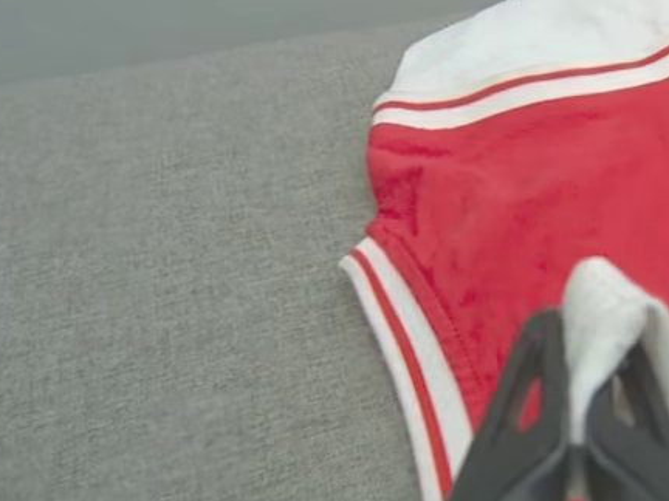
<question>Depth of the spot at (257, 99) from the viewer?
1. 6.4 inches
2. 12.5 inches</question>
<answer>2. 12.5 inches</answer>
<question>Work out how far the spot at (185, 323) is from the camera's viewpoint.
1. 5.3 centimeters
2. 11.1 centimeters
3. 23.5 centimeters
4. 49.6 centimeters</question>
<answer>3. 23.5 centimeters</answer>
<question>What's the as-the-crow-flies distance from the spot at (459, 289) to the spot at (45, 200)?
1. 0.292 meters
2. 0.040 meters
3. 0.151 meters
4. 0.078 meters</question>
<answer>3. 0.151 meters</answer>
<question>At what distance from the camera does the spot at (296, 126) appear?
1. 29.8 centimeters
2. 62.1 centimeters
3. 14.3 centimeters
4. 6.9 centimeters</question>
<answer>1. 29.8 centimeters</answer>
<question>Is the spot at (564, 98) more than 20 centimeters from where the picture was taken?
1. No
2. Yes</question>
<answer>2. Yes</answer>
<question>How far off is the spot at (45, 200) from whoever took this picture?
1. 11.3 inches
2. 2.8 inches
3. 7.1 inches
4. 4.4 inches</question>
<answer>1. 11.3 inches</answer>
